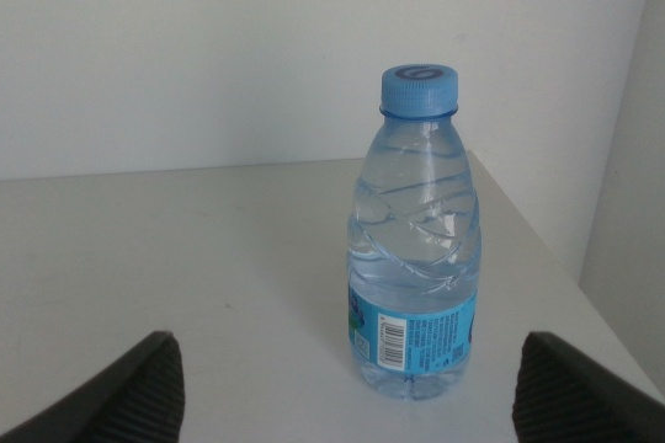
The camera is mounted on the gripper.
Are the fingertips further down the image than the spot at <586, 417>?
No.
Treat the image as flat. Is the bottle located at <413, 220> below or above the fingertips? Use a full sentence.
The bottle located at <413, 220> appears above the fingertips in the image.
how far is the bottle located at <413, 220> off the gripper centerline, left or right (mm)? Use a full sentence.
The lateral shift required before the jaws line up with the bottle located at <413, 220> is 34 mm to the right.
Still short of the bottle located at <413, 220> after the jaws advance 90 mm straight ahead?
Yes
